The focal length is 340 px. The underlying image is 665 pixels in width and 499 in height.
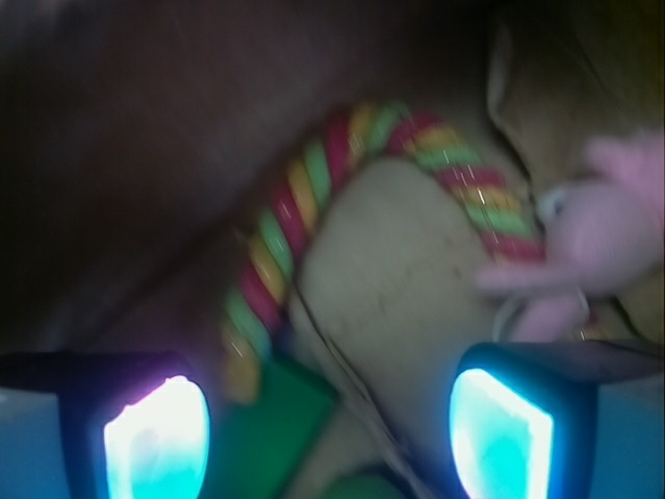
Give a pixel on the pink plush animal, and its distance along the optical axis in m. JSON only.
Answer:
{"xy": [593, 228], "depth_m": 0.095}

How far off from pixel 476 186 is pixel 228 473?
0.424 ft

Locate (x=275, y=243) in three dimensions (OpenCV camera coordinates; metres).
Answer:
(-0.020, -0.002, 0.119)

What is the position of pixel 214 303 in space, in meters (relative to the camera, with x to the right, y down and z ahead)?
(-0.043, 0.020, 0.123)

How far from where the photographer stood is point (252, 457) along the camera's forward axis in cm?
10.9

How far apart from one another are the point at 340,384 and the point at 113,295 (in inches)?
3.66

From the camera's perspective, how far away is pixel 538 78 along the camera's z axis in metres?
0.124

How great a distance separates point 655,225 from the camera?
93 mm

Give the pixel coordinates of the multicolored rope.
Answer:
(302, 199)

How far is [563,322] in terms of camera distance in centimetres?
10.2

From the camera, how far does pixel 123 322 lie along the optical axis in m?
0.126

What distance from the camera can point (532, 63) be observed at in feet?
0.407

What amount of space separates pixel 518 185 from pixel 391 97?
0.057 metres

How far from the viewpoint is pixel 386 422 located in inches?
4.54

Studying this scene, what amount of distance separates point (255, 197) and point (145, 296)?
0.187ft

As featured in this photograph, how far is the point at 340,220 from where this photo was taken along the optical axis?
0.132 m
